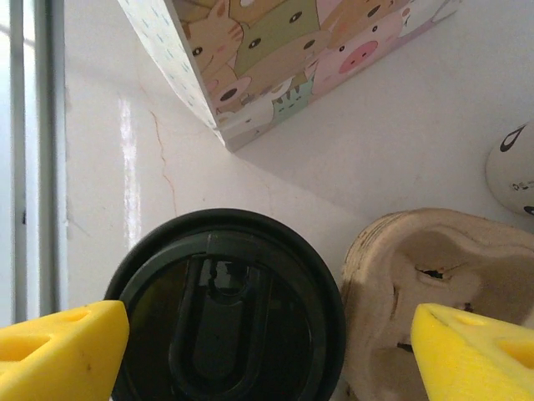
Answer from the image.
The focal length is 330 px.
[request] A tool is carried from the cardboard cup carrier seen at x=434, y=267 straight over to the round black lid seen at x=225, y=309. Does it head left or right in the picture?
[A] left
[B] right
[reply] A
[request] When the cardboard cup carrier seen at x=434, y=267 and the round black lid seen at x=225, y=309 are slid together sideways, which edge of the cardboard cup carrier seen at x=434, y=267 makes contact, right or left?
[A] left
[B] right
[reply] A
